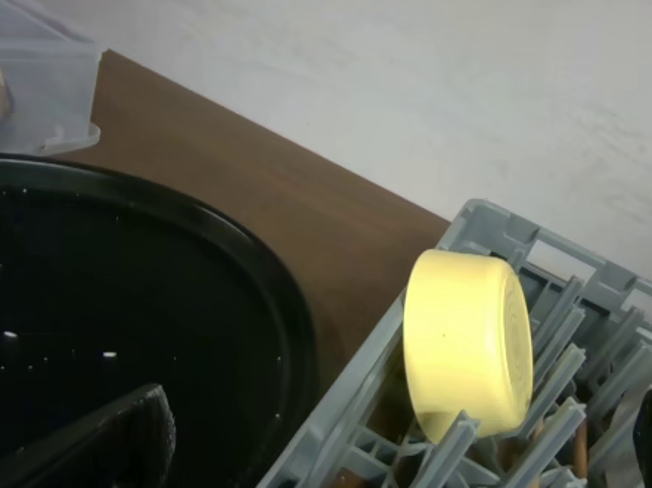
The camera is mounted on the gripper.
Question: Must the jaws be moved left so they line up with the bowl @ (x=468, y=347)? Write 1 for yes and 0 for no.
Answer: 0

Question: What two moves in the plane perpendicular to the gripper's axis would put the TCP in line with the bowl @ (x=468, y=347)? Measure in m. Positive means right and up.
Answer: [0.035, -0.080]

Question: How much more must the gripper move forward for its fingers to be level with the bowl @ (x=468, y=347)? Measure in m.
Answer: 0.125

